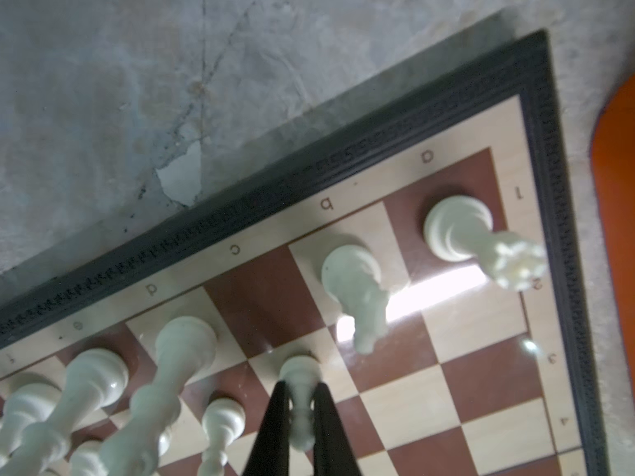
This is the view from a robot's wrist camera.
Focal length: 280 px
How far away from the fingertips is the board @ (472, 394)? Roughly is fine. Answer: Around 7 cm.
